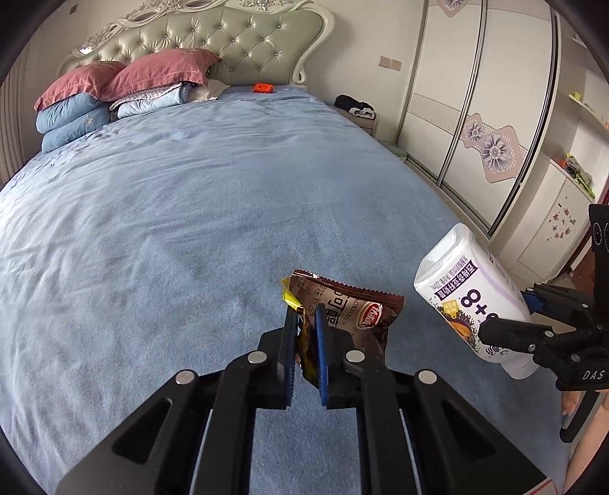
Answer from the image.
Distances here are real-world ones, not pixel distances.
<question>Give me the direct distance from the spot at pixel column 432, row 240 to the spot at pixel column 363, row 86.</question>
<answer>174.0cm or so.</answer>
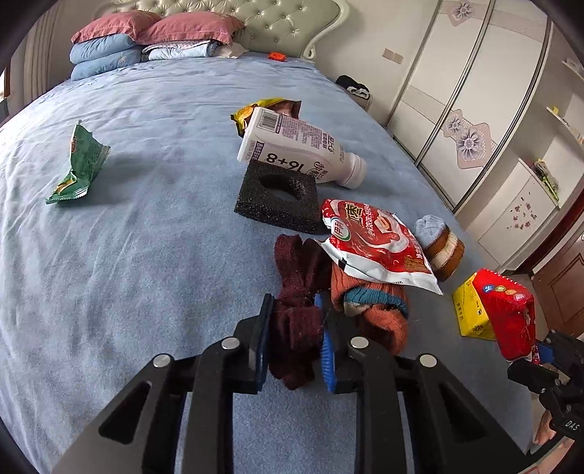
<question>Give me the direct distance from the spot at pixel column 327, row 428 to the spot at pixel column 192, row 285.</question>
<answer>11.5cm or so.</answer>
